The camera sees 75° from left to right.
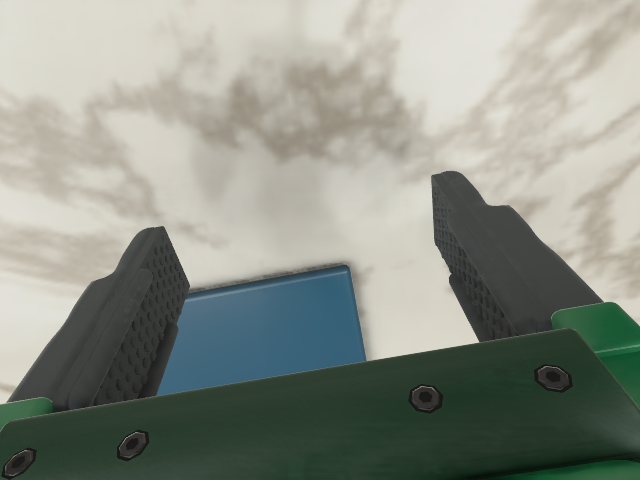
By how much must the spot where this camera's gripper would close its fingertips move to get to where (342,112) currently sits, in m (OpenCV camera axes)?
(0.015, -0.050, 0.017)

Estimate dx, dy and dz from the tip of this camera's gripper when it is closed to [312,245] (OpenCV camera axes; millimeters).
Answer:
(3, 5, 50)

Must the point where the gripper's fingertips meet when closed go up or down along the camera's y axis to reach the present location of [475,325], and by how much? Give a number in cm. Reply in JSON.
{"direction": "down", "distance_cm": 2.6}

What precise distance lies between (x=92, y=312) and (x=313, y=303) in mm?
120

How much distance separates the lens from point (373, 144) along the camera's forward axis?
0.585 ft

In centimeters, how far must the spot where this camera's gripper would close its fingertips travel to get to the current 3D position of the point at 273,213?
4.3

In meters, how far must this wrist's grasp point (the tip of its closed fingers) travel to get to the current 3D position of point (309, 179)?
0.04

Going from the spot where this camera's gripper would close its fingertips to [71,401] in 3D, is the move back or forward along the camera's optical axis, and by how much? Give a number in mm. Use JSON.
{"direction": "back", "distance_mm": 67}

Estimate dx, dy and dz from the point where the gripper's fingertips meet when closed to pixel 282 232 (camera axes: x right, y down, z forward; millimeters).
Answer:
(-12, -1, 45)

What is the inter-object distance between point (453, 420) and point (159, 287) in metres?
0.11

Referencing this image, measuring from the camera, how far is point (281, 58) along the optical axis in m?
0.16

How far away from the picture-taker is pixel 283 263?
0.21 metres

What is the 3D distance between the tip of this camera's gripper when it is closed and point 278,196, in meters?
0.04

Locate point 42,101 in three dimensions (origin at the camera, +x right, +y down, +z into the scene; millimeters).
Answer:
(-108, -54, 162)

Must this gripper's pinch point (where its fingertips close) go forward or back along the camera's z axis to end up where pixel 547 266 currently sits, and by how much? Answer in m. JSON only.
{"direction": "back", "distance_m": 0.062}

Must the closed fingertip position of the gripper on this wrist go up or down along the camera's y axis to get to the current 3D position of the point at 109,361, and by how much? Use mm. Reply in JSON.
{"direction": "down", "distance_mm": 31}

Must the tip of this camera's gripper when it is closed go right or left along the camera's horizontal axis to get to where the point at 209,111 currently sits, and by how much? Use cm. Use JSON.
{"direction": "left", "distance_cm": 3.8}

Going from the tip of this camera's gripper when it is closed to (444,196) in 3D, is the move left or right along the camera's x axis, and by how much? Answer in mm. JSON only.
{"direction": "right", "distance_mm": 45}

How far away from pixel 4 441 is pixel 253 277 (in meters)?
0.15

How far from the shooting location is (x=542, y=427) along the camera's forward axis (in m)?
0.05
